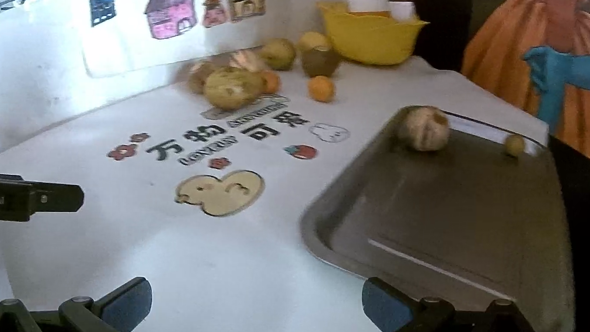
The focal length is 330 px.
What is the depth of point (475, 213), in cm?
23.0
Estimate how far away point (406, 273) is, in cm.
18.8
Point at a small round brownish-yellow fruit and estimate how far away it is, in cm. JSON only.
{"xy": [322, 89], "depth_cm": 39.0}
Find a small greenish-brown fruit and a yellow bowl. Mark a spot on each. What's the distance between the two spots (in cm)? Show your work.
Small greenish-brown fruit: pixel (232, 89), depth ~ 35.1 cm
Yellow bowl: pixel (370, 39), depth ~ 48.7 cm
Offset in the image plane ~ 26.9 cm
Depth offset = 48.7 - 35.1 = 13.6 cm
Straight-line distance = sqrt(offset in the image plane**2 + depth offset**2) = sqrt(26.9**2 + 13.6**2) = 30.1 cm
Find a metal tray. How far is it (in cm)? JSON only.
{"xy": [467, 224], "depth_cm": 22.0}
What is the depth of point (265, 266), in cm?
20.4
